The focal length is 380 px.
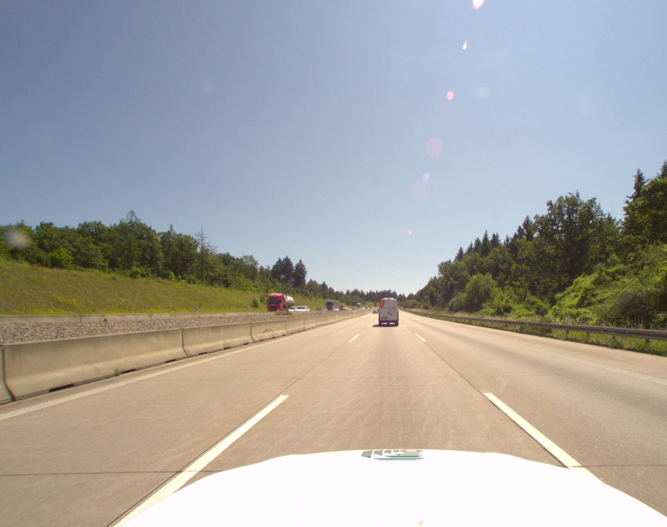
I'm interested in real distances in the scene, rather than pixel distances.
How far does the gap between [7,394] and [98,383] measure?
1712 mm

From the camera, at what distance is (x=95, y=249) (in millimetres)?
86474

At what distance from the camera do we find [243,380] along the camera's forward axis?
8.53m

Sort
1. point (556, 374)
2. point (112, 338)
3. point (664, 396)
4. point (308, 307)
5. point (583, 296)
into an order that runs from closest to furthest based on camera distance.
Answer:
point (664, 396) → point (556, 374) → point (112, 338) → point (583, 296) → point (308, 307)

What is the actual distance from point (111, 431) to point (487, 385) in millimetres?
6197

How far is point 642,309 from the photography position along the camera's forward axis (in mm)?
15680

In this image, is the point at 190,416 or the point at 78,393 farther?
the point at 78,393

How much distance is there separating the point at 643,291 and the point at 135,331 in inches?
864

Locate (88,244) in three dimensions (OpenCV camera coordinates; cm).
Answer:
(-4978, -320, 8744)

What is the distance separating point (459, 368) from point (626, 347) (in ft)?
26.6

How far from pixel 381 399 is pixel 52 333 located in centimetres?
962

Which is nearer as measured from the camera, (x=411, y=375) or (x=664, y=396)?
(x=664, y=396)

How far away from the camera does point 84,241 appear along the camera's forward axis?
285ft

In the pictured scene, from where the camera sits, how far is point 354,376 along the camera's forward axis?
8.44m

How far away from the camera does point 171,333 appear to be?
42.3 ft

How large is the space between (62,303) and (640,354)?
4700 centimetres

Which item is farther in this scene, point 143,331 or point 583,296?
point 583,296

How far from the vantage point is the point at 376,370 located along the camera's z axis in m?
9.20

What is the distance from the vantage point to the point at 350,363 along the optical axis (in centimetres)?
1080

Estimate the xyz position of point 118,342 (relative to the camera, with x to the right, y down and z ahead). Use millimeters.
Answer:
(-5429, 2074, 10427)

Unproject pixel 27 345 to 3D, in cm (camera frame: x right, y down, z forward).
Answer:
(-579, 163, 805)

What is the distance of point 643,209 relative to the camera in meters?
35.4

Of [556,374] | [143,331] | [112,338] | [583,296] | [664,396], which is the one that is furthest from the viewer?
[583,296]
